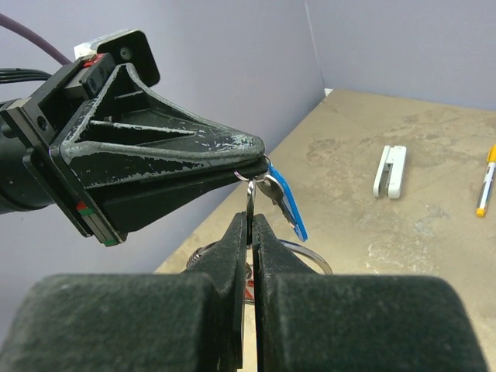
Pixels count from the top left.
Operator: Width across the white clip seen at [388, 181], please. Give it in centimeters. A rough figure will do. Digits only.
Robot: 4
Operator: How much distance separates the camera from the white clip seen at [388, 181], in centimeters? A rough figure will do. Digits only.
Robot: 49
